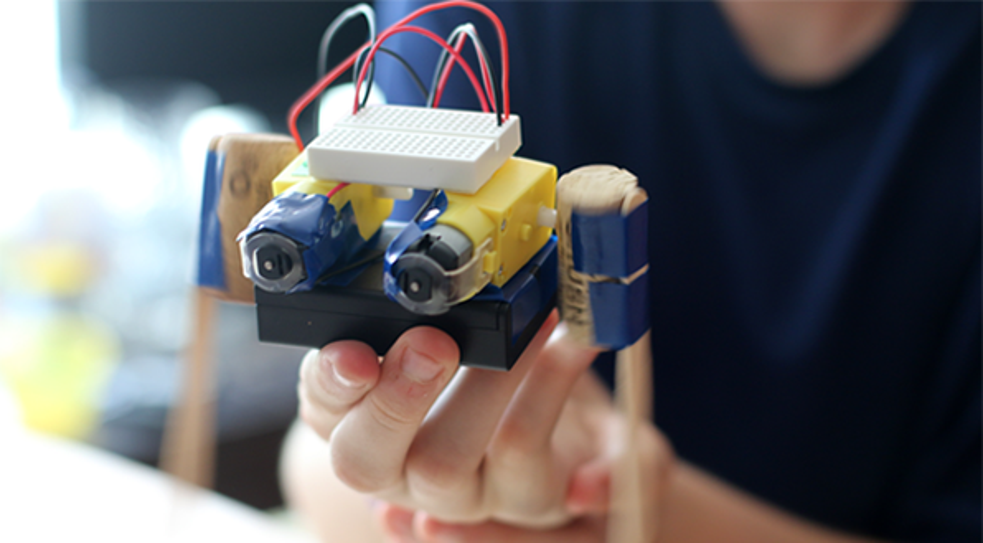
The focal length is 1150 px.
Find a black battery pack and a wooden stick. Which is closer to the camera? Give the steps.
Black battery pack: pixel (385, 317), depth ≈ 28.1 cm
Wooden stick: pixel (193, 405), depth ≈ 38.5 cm
Depths: 28.1 < 38.5
Answer: black battery pack
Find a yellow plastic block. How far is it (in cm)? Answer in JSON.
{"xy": [507, 215], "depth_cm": 27.3}
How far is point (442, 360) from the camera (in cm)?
27.2
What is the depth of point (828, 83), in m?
0.442
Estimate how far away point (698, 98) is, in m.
0.460
